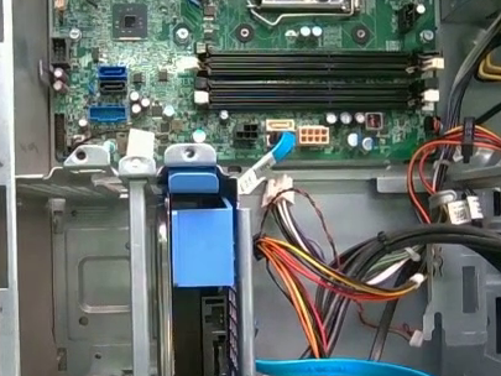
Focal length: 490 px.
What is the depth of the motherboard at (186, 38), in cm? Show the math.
Physical size ≈ 24.6 cm
Endpoints: (51, 38), (434, 38)
Size in pixels = 434 − 51 = 383 px
Distance = focal length × physical size / size in pixels = 490 × 24.6 / 383 = 31.5 cm
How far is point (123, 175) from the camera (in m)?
0.165
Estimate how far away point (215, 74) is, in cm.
30.3
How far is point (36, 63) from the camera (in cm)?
27.8
